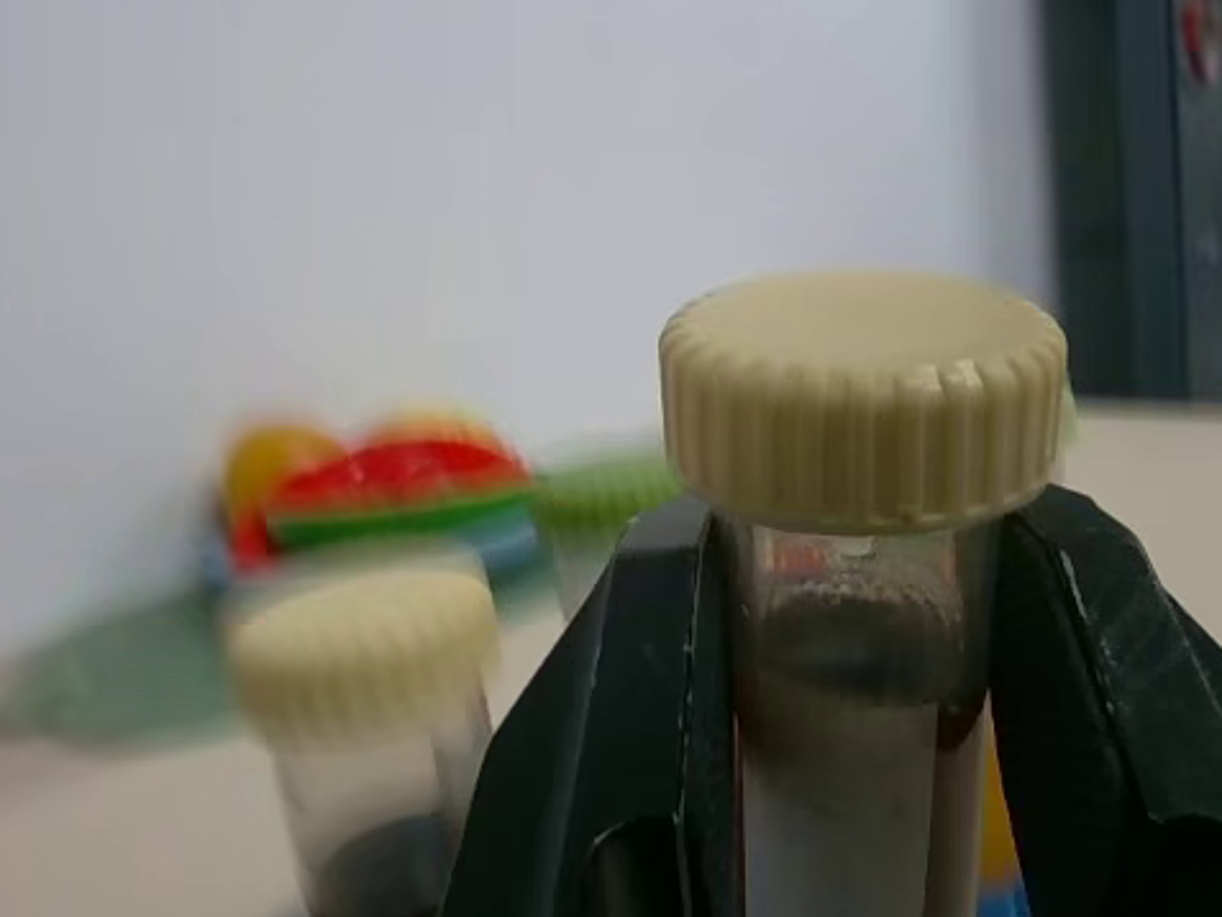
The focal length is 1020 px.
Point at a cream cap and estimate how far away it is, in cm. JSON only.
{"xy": [836, 400], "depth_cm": 6.8}
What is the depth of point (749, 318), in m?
0.081
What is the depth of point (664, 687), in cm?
6.7
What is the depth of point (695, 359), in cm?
7.5
